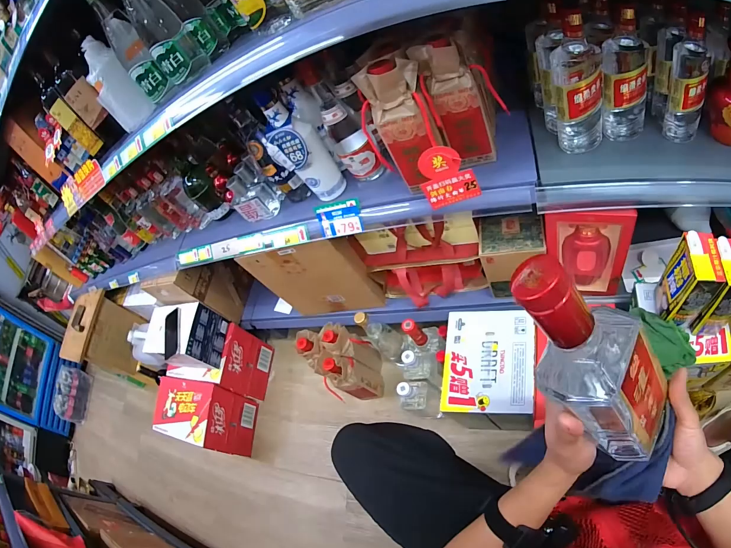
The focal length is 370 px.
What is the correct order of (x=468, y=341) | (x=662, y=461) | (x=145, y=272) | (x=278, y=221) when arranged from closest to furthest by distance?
(x=662, y=461) < (x=468, y=341) < (x=278, y=221) < (x=145, y=272)

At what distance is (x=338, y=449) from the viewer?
580 mm

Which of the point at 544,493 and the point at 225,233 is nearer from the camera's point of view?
the point at 544,493

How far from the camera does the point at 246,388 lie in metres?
1.125

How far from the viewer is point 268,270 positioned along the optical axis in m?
0.839

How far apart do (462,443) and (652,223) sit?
74.5cm

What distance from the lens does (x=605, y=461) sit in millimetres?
264

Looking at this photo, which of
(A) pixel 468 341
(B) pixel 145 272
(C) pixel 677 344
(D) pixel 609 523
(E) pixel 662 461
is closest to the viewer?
(E) pixel 662 461

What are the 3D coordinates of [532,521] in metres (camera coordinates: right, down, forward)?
(0.151, 0.239, 0.265)

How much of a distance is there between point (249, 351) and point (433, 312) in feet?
2.128

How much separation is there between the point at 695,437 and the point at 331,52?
74.1cm

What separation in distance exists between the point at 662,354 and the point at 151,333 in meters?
1.348

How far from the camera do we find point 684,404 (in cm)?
21.2

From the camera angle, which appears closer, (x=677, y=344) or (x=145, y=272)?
(x=677, y=344)

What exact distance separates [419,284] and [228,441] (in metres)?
0.784

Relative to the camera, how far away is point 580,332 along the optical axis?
0.175 m

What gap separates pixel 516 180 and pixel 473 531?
0.509 metres

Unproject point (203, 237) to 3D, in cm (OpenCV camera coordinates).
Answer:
(-42.1, -9.9, 87.9)

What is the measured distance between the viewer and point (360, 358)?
0.952 meters

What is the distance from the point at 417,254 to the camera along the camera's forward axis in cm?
80.0

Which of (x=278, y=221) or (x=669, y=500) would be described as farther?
(x=278, y=221)

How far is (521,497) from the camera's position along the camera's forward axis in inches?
10.88

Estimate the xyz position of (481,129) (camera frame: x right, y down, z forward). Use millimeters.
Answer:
(171, -230, 520)
